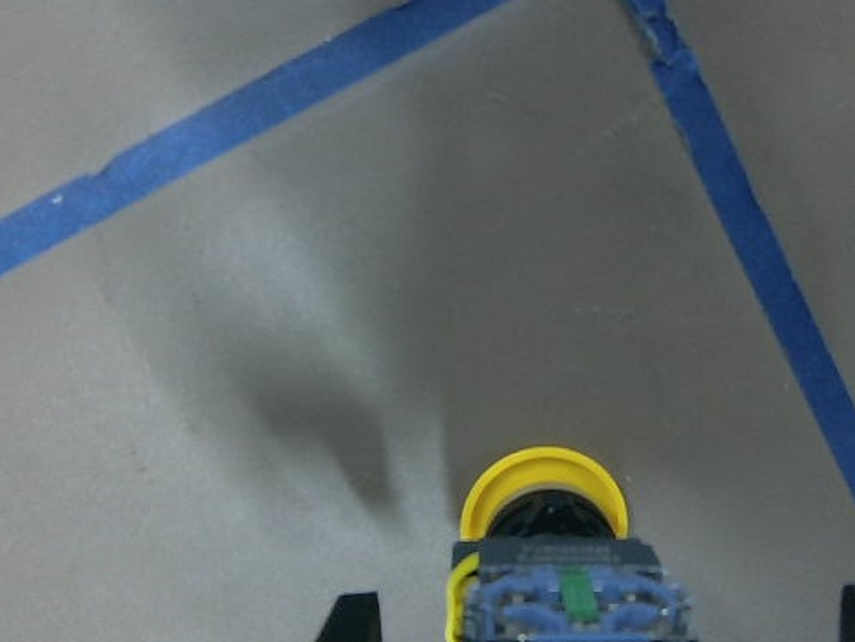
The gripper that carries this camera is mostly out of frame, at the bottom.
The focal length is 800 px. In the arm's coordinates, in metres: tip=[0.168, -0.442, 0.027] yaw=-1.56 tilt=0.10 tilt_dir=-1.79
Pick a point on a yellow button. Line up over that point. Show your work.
Yellow button: pixel (542, 495)
Spot straight below the gripper: (605, 612)
Offset right in the picture: about -0.011 m
Offset up in the picture: about 0.019 m
Picture right, in the arm's axes = (cos(yaw), sin(yaw)) = (cos(-1.56), sin(-1.56)) = (0.011, -1.000)
Picture up, in the arm's axes = (-sin(yaw), cos(yaw)) = (1.000, 0.011)
Move = offset right * picture right + offset up * picture up = -0.011 * (0.011, -1.000) + 0.019 * (1.000, 0.011) = (0.019, 0.011) m
New position = tip + move = (0.168, -0.442) + (0.019, 0.011) = (0.187, -0.431) m
Length of the move = sqrt(0.019^2 + 0.011^2) = 0.022 m
Already lined up (within 0.02 m)? 0.022 >= 0.02, so no
